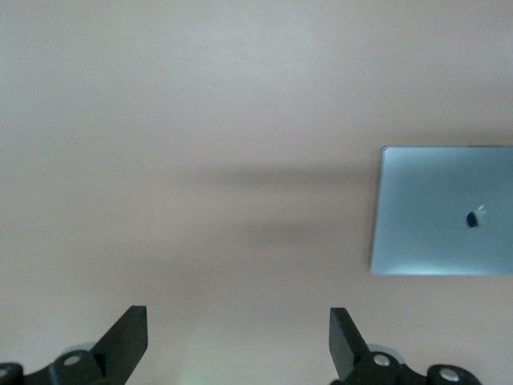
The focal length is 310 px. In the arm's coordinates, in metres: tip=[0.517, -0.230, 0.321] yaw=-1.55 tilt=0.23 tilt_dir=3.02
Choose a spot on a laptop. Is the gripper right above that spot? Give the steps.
Laptop: pixel (445, 213)
Where the gripper would land: (258, 171)
Error right in the image ≈ 0.289 m
Error up in the image ≈ -0.071 m
Image right, in the arm's axes = (cos(yaw), sin(yaw)) = (cos(-1.55), sin(-1.55)) = (0.021, -1.000)
Image up, in the arm's axes = (-sin(yaw), cos(yaw)) = (1.000, 0.021)
Move = error right * image right + error up * image up = 0.289 * (0.021, -1.000) + (-0.071) * (1.000, 0.021) = (-0.065, -0.290) m
Target = tip + move = (0.517, -0.230) + (-0.065, -0.290) = (0.452, -0.520) m
Distance to move = sqrt((-0.065)^2 + (-0.290)^2) = 0.297 m
Lined up (within 0.02 m)? 0.297 >= 0.02, so no
